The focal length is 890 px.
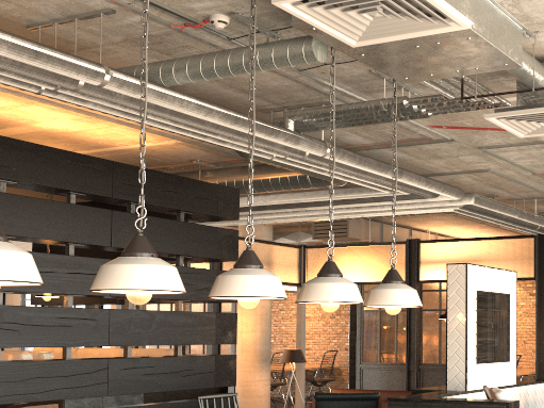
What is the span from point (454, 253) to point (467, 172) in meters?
3.23

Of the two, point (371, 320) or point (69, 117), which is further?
point (371, 320)

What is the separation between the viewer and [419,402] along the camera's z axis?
7553mm

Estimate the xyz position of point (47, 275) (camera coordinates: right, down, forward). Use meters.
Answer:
(-1.57, 0.53, 6.83)

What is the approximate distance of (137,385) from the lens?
7.41 metres

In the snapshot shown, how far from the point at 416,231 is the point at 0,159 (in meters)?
8.54

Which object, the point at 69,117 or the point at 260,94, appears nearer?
the point at 260,94

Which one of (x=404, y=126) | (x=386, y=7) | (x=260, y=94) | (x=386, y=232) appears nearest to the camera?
(x=386, y=7)

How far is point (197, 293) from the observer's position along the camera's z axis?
8.03 meters

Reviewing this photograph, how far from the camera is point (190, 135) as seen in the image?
6.26 m

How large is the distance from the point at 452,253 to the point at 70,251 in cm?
638

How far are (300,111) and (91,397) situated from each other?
9.06 ft

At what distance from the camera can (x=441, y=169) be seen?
912cm

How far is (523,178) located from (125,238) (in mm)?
4359

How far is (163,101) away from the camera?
17.6 ft

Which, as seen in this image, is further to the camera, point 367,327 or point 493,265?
point 367,327

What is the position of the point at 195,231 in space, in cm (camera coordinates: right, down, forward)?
(-64, 25, 808)

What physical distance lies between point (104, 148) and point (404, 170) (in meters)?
2.89

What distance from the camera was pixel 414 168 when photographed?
913cm

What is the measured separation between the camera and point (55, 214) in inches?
273

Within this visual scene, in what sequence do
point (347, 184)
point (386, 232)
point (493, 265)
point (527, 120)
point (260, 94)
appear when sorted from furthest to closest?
point (386, 232)
point (493, 265)
point (347, 184)
point (260, 94)
point (527, 120)

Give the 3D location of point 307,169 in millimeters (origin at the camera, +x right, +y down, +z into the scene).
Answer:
(299, -272, 7329)

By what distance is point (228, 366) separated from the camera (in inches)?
326
